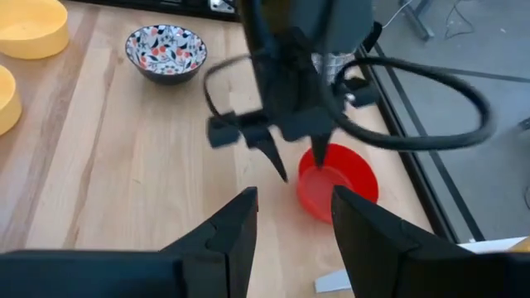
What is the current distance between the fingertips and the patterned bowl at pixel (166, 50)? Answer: 439 mm.
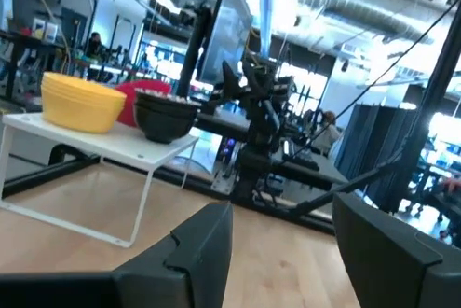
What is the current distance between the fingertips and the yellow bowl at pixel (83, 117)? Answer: 419 mm.
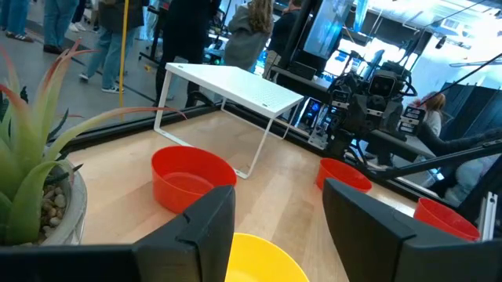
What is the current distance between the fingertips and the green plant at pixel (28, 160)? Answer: 167 mm.
